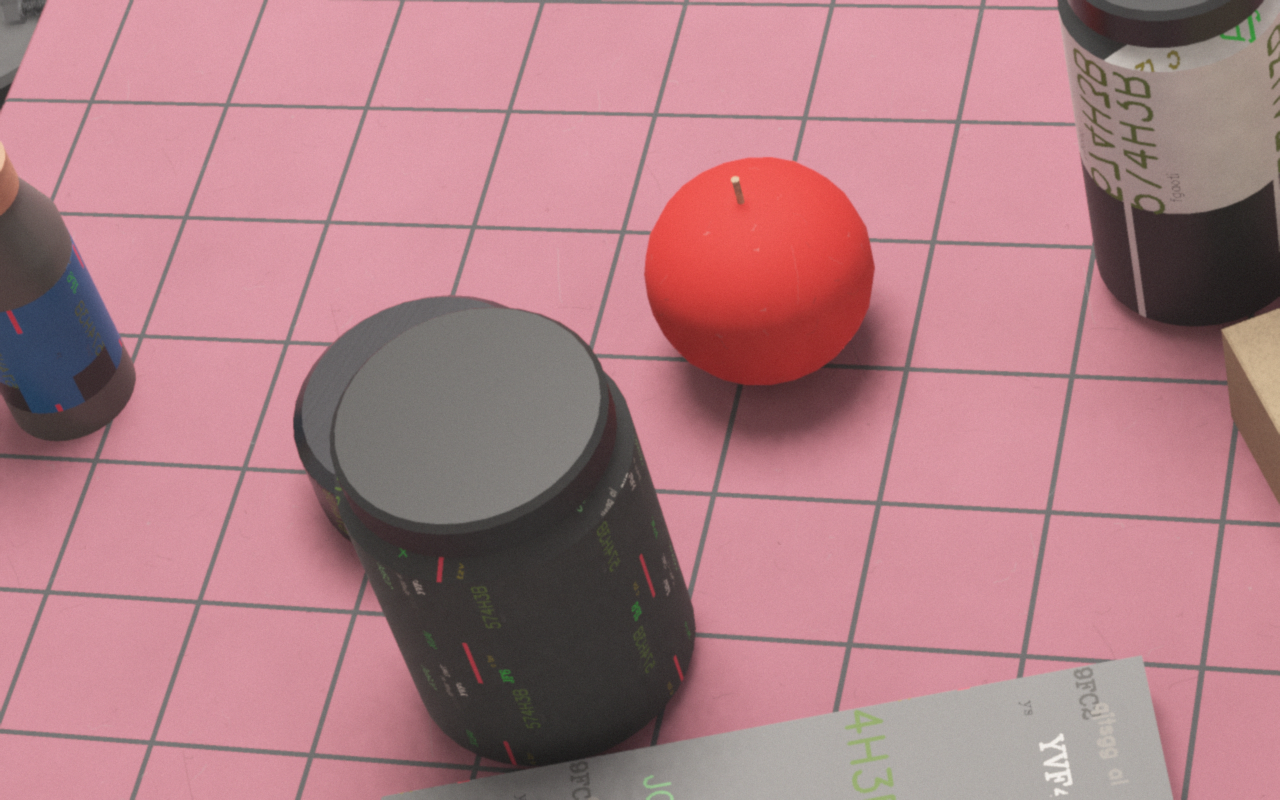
Prompt: How wide is the jar at <512, 535> where the fingers would close on it?
[A] 4.0 cm
[B] 8.3 cm
Response: [B] 8.3 cm

Prompt: What size is the jar at <512, 535> along its longest edge?
[A] 13.8 cm
[B] 7.3 cm
Response: [A] 13.8 cm

Prompt: what is distance of the jar at <512, 535> to the camera
[A] 96.1 cm
[B] 26.3 cm
[C] 50.3 cm
[D] 13.8 cm
Response: [A] 96.1 cm

